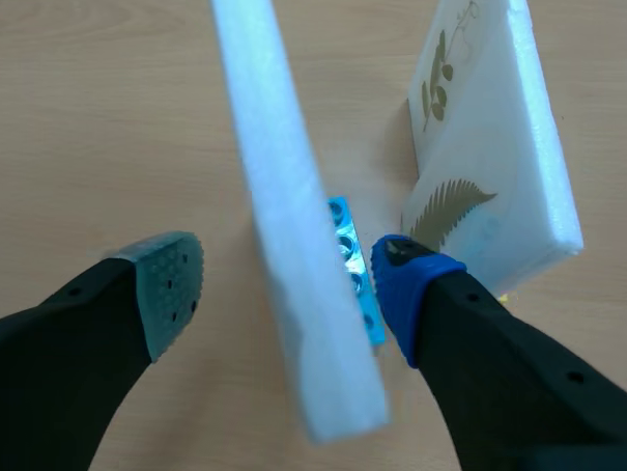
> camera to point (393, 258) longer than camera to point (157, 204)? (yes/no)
No
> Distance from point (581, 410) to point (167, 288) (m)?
About 0.106 m
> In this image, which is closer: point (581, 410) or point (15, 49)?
Point (581, 410)
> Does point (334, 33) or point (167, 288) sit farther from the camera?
Point (334, 33)
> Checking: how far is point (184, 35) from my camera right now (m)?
About 0.248 m
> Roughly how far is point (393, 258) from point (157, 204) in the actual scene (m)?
About 0.132 m
